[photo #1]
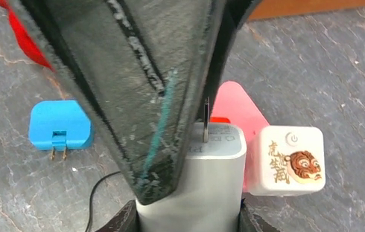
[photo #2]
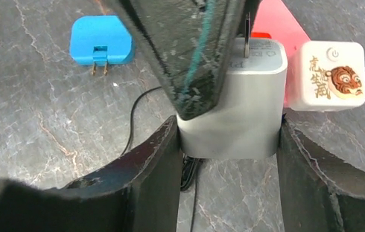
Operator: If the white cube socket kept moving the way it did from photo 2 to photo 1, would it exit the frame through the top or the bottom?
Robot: the bottom
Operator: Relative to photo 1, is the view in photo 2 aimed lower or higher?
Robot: lower
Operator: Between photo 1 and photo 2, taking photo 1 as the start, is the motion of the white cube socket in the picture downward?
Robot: no
